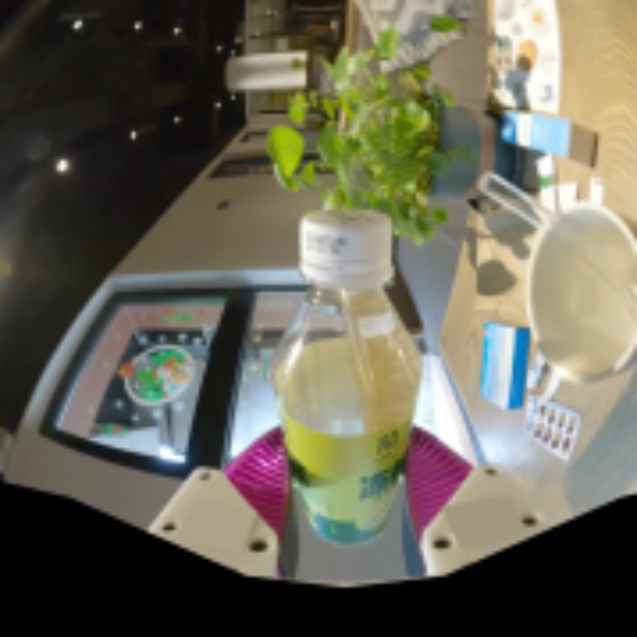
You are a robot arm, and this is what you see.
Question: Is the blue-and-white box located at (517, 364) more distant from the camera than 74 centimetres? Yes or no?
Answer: no

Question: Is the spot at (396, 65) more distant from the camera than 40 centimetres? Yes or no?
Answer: yes

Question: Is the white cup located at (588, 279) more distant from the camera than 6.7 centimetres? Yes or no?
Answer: yes

